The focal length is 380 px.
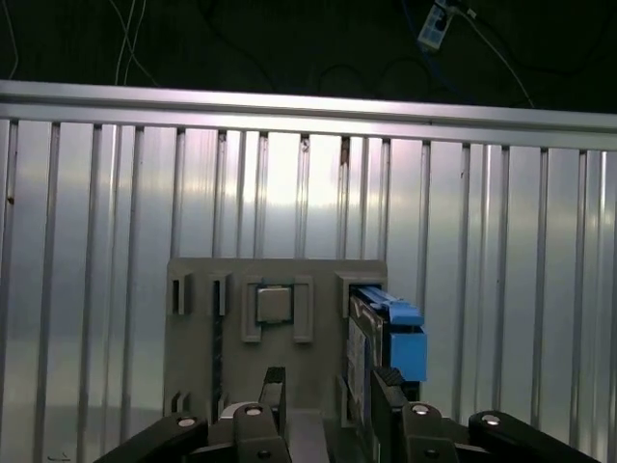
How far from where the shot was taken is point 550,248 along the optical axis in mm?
379

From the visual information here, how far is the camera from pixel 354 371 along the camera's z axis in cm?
30.1

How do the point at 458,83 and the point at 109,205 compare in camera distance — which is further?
the point at 458,83

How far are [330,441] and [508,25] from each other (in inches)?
55.34

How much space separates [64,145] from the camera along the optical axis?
0.365 meters

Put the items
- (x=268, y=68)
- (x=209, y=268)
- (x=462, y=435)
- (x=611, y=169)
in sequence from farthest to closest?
(x=268, y=68)
(x=611, y=169)
(x=209, y=268)
(x=462, y=435)

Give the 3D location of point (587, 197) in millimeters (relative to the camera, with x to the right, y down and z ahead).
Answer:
(283, -39, 381)

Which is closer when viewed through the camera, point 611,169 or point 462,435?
point 462,435

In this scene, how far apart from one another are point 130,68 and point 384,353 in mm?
1293

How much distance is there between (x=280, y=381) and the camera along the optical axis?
134 millimetres

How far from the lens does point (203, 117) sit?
0.370m

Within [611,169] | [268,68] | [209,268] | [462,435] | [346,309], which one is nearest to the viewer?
[462,435]

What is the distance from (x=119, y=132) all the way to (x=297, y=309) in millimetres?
242

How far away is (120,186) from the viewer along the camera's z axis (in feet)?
1.202

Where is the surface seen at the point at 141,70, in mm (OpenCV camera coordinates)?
(-519, -519, 1194)

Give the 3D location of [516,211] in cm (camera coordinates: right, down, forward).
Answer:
(20.9, -2.4, 37.9)

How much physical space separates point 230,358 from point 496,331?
0.851 feet

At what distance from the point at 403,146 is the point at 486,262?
141mm

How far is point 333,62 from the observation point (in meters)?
1.204

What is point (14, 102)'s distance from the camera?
367 millimetres

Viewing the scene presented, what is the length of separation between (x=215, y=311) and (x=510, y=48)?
135.9 centimetres

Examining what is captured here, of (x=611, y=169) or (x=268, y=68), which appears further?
(x=268, y=68)

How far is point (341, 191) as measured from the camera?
37.7 cm
